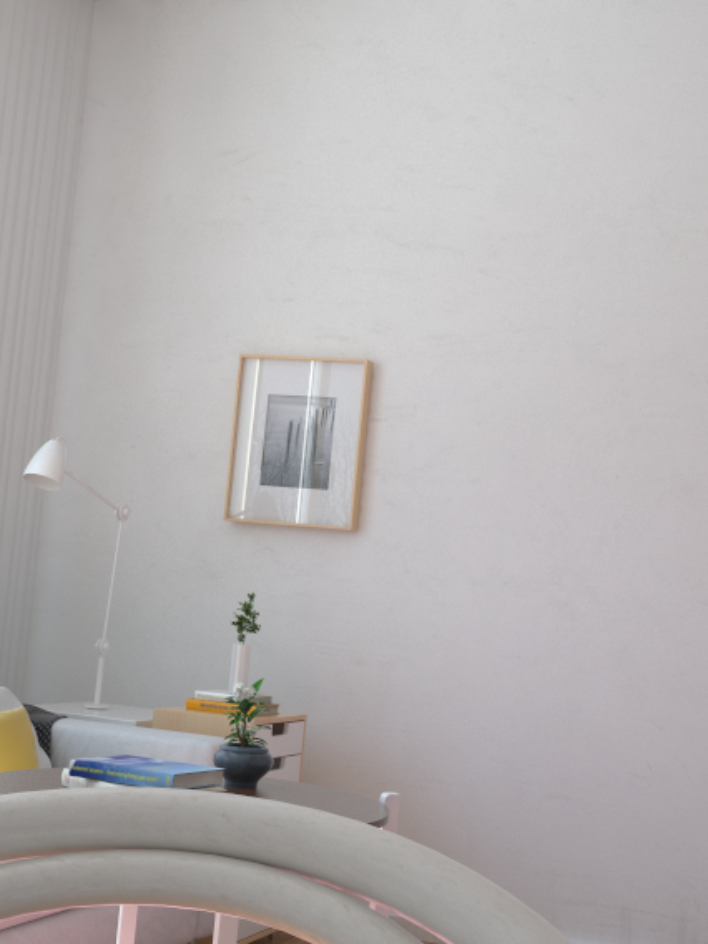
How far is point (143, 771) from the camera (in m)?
2.124
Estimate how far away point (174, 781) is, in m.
2.143
